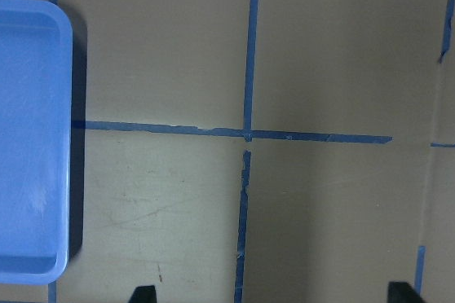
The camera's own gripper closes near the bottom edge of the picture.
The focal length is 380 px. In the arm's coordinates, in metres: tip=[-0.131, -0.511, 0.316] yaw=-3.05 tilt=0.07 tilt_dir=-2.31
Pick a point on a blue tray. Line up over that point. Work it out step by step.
Blue tray: at (24, 36)
Spot straight below the gripper: (239, 184)
Offset right in the image ≈ -0.253 m
Offset up in the image ≈ 0.186 m
Image right, in the arm's axes = (cos(yaw), sin(yaw)) = (cos(-3.05), sin(-3.05)) = (-0.996, -0.091)
Image up, in the arm's axes = (-sin(yaw), cos(yaw)) = (0.091, -0.996)
Move = offset right * image right + offset up * image up = -0.253 * (-0.996, -0.091) + 0.186 * (0.091, -0.996) = (0.269, -0.162) m
Goal = tip + move = (-0.131, -0.511) + (0.269, -0.162) = (0.138, -0.673) m
Distance to move = sqrt(0.269^2 + (-0.162)^2) = 0.314 m
Lined up to begin with (within 0.02 m)? 0.314 >= 0.02, so no
